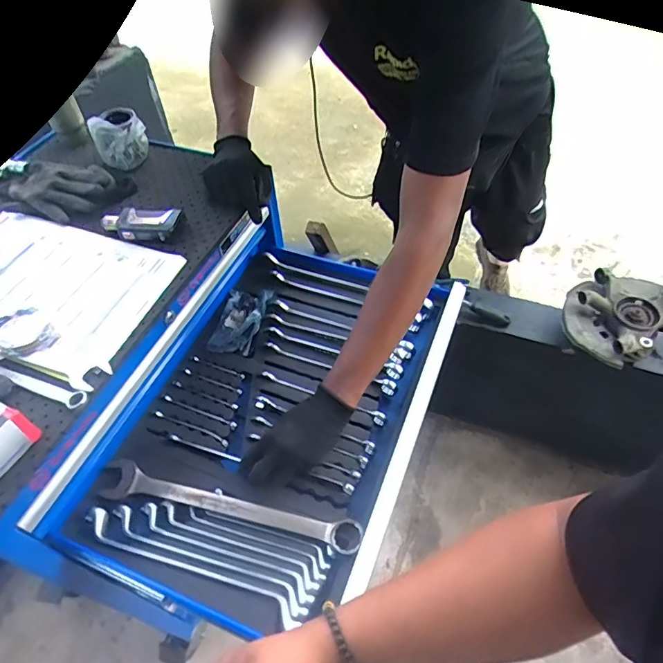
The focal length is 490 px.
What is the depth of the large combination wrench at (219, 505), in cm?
65.0
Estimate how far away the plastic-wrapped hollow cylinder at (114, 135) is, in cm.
88.6
